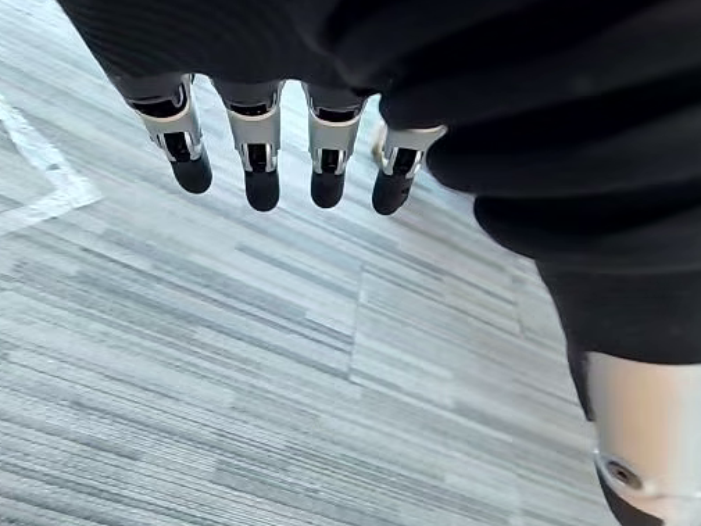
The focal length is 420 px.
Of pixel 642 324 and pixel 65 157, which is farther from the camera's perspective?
pixel 65 157

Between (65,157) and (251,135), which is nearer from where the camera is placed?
(251,135)

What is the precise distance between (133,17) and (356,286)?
965 millimetres

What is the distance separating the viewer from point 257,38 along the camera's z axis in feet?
0.227

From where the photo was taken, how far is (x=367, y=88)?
0.068 metres

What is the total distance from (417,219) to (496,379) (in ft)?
1.758

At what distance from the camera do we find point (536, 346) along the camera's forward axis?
1.220 m

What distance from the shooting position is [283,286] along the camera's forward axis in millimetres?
920

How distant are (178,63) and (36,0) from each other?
1498mm

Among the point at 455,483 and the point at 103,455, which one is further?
the point at 455,483

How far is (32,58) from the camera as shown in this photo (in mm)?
991

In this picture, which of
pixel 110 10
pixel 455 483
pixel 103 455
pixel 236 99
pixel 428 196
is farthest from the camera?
pixel 428 196

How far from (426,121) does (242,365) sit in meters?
0.758

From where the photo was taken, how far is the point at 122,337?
694 mm

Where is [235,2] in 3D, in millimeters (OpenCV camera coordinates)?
(-17, -38, 62)

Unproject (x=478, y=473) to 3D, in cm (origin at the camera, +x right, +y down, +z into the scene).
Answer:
(25.6, 42.6, 85.7)

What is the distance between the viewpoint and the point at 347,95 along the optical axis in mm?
122

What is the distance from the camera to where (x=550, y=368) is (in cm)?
118.1

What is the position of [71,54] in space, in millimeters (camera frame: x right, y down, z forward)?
(-711, -529, 1067)

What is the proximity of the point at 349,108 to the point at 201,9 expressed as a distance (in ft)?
0.241

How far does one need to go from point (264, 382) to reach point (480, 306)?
0.704 meters

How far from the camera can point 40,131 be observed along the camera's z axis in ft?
2.876

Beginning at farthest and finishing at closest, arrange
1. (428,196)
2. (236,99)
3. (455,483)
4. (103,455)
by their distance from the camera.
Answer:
1. (428,196)
2. (455,483)
3. (103,455)
4. (236,99)
